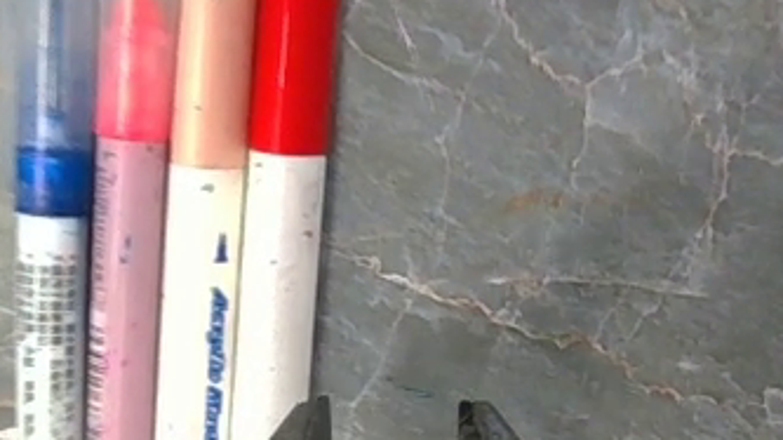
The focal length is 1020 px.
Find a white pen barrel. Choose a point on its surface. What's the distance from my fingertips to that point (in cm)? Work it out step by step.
Where the fingertips would meet: pixel (395, 421), depth ≈ 15.0 cm
White pen barrel: pixel (208, 191), depth ≈ 16.3 cm
Ahead = object depth - fingertip depth = 16.3 - 15.0 = 1.3 cm
Right of the fingertips ≈ -3.0 cm
Down from the fingertips ≈ -3.5 cm
Straight-line distance = √(ahead² + right² + down²) = √(1.3² + (-3.0)² + (-3.5)²) = 4.8 cm
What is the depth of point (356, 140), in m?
0.170
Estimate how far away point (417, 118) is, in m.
0.168
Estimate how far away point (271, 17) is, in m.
0.159
